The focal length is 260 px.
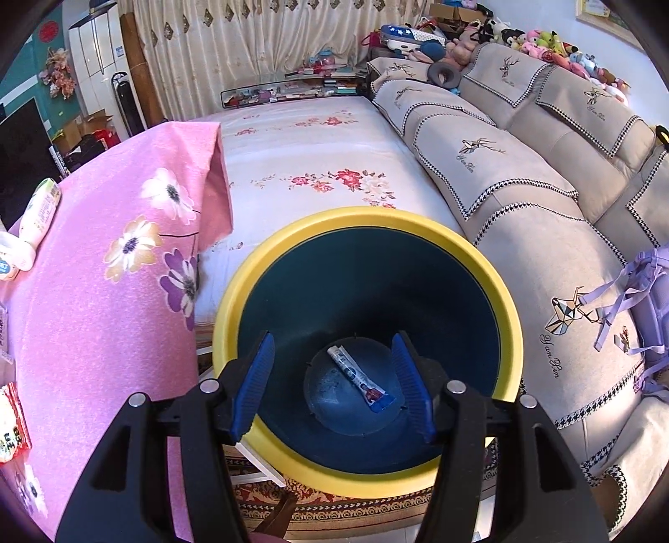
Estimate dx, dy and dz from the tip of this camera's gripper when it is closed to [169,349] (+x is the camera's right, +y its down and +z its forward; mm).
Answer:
(-107, 13, 9)

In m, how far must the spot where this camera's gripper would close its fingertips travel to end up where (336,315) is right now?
0.215

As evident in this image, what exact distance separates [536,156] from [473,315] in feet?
3.628

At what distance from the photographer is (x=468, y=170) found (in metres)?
0.737

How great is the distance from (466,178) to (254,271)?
817mm

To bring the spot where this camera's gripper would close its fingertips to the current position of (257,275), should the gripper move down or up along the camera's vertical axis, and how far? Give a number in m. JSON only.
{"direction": "up", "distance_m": 0.035}

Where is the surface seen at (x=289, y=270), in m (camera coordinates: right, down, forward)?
(-0.039, -0.003, 0.236)

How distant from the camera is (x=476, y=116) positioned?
3.456 ft

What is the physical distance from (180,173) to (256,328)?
0.670 ft

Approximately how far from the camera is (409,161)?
117.4cm

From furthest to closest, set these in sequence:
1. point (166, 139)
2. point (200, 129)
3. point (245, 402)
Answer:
point (200, 129) → point (166, 139) → point (245, 402)

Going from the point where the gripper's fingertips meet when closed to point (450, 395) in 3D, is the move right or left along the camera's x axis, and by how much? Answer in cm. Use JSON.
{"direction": "right", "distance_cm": 3.6}

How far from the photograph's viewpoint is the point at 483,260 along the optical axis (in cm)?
20.1

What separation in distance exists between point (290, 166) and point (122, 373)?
3.928 ft

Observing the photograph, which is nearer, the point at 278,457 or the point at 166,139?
the point at 278,457

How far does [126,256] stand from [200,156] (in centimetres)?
19.6

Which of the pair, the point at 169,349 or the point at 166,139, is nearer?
the point at 169,349

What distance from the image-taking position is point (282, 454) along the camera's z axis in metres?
0.123

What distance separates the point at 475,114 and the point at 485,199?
0.834m

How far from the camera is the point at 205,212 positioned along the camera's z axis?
44.9cm

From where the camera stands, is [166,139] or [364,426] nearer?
[166,139]

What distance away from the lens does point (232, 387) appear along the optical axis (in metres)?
0.076

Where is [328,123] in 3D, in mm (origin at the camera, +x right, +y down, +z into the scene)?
(-28, -972, 1465)

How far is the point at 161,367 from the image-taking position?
124 millimetres

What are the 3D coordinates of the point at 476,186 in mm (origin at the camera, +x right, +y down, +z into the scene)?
(465, -282, 703)

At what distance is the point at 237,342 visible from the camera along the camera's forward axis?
177mm

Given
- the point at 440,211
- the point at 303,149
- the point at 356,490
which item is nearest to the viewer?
the point at 356,490
